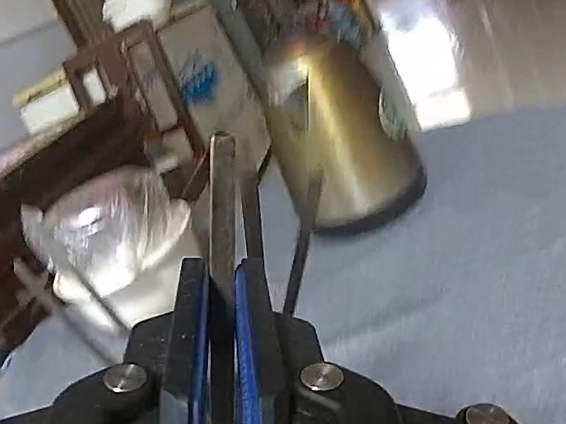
Query: The metal kettle at (334, 125) — how long is it?
(A) 0.226 m
(B) 0.133 m
(C) 0.384 m
Result: (A)
Query: How wide does the metal kettle at (334, 125) measure?
(A) 0.076 m
(B) 0.141 m
Result: (B)
